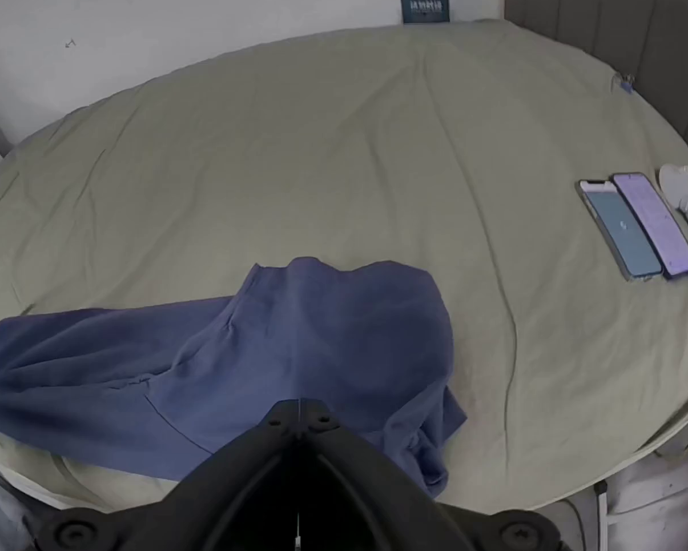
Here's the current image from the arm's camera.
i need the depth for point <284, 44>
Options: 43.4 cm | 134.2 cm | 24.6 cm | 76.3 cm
76.3 cm

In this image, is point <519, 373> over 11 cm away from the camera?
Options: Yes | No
Yes

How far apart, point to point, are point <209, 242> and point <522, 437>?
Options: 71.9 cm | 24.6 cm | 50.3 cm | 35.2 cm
35.2 cm

